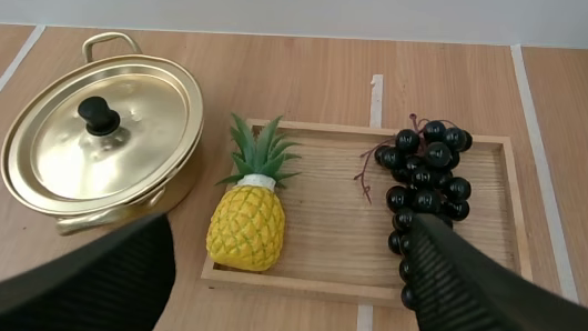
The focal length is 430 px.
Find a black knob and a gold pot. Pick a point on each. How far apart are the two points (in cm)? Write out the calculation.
Black knob: at (101, 119), depth ≈ 35.6 cm
Gold pot: at (101, 152), depth ≈ 35.5 cm
Difference across the image ≈ 2.8 cm
Depth difference = 35.6 − 35.5 = 0.1 cm
Distance = √(difference across the image² + depth difference²) = √(2.8² + 0.1²) = 2.8 cm
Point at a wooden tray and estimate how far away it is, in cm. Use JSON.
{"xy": [335, 258], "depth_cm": 36.5}
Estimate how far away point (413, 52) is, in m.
0.519
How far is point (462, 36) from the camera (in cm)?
51.8
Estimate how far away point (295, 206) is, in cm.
39.5
